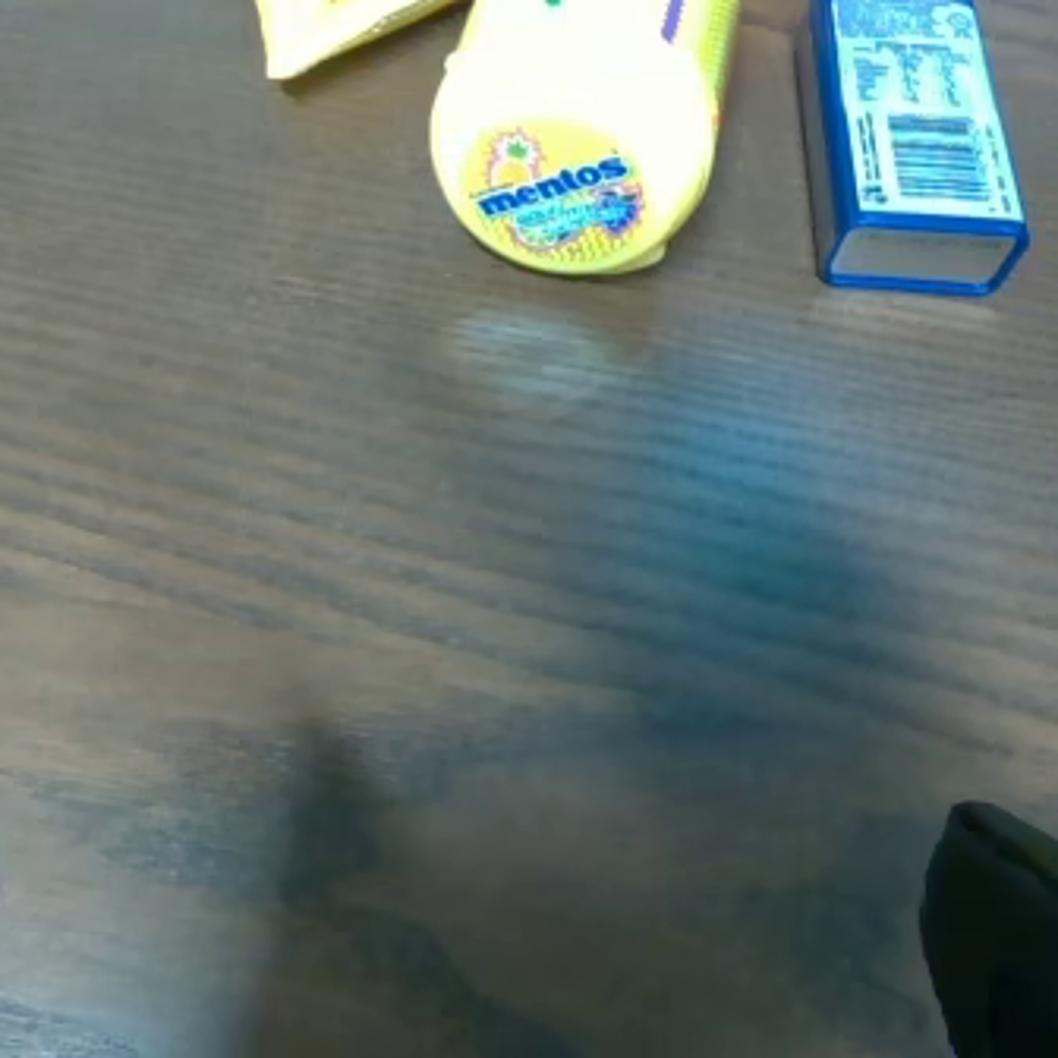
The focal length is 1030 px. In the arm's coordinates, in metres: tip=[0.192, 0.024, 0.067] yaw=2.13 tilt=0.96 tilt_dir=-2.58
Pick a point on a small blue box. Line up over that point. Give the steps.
Small blue box: at (921, 218)
Where the gripper would land: (435, 941)
Error right in the picture ≈ 0.098 m
Error up in the picture ≈ 0.137 m
Picture right, in the arm's axes = (cos(yaw), sin(yaw)) = (cos(2.13), sin(2.13)) = (-0.531, 0.848)
Picture up, in the arm's axes = (-sin(yaw), cos(yaw)) = (-0.848, -0.531)
Move = error right × picture right + error up × picture up = 0.098 × (-0.531, 0.848) + 0.137 × (-0.848, -0.531) = (-0.168, 0.010) m
Target = tip + move = (0.192, 0.024) + (-0.168, 0.010) = (0.024, 0.034) m
Distance to move = √((-0.168)² + 0.010²) = 0.168 m
Already lined up (within 0.02 m)? 0.168 ≥ 0.02, so no
